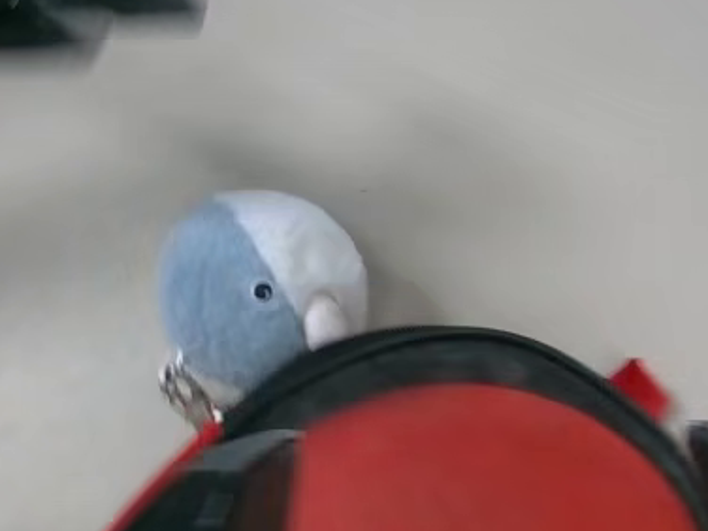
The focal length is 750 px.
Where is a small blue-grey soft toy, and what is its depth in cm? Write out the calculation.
Location: (260, 275)
Edges: (168, 332), (344, 231)
Apparent span = sqrt((344 - 168)**2 + (332 - 231)**2) = 203 px
Physical span ~ 6.7 cm
Distance = focal length * physical span / apparent span = 750 * 6.7 / 203 = 24.8 cm
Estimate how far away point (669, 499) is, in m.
0.215
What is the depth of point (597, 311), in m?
0.280
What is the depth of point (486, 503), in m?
0.219
